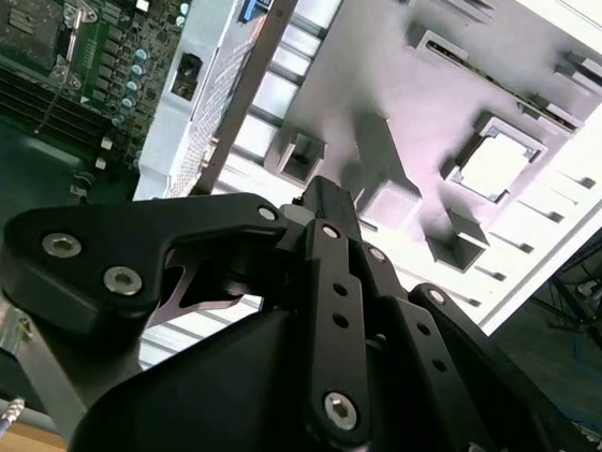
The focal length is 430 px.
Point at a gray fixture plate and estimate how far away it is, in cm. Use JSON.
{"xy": [367, 71], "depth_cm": 33.6}
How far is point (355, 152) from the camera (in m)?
0.37
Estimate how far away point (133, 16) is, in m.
0.31
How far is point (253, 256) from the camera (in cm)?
11.1
